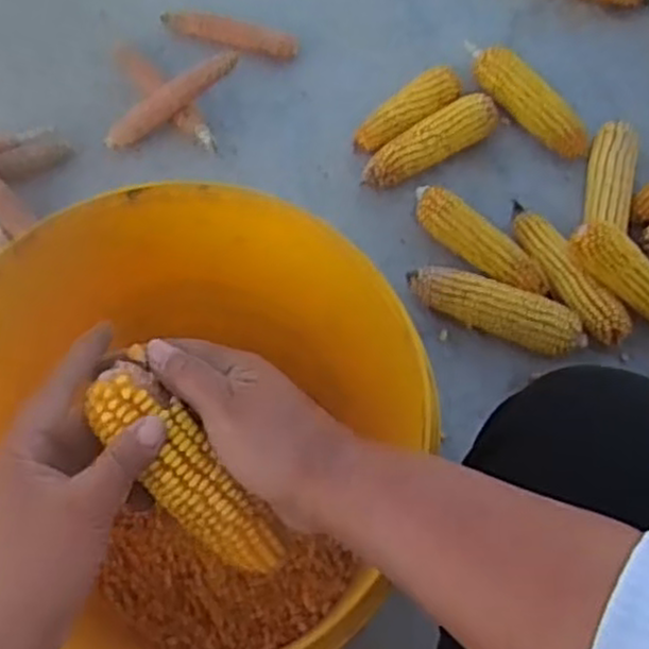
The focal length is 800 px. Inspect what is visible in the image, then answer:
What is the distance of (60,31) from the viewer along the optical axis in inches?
38.87

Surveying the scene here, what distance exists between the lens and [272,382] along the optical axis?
38.2 centimetres

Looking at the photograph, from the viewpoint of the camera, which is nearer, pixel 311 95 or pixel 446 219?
pixel 446 219

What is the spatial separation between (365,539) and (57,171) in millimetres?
674

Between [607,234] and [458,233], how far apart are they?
0.474 ft

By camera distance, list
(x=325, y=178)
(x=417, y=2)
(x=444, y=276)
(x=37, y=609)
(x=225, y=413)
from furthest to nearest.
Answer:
(x=417, y=2), (x=325, y=178), (x=444, y=276), (x=225, y=413), (x=37, y=609)

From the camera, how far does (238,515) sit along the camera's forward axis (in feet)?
1.24

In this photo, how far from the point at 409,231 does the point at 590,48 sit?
356mm

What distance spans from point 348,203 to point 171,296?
0.34 metres

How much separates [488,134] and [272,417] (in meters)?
0.63

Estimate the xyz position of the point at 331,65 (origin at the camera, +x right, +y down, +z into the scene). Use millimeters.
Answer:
(9, -315, 970)

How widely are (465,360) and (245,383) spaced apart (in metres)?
0.45

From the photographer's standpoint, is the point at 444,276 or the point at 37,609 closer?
the point at 37,609

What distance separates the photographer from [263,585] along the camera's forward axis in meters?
0.68

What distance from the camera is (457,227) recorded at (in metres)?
0.83

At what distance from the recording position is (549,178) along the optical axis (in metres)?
0.90

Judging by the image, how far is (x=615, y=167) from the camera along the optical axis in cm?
86.7

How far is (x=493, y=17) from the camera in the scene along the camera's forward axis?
1003 millimetres

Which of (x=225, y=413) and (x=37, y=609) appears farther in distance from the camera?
(x=225, y=413)

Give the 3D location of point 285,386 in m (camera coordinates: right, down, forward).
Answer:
(-0.019, 0.029, 0.385)

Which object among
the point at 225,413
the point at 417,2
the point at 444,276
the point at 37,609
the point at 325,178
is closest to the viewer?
the point at 37,609

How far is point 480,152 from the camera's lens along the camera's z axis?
91.6 centimetres

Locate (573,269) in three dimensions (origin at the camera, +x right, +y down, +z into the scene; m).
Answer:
(0.249, -0.056, 0.812)
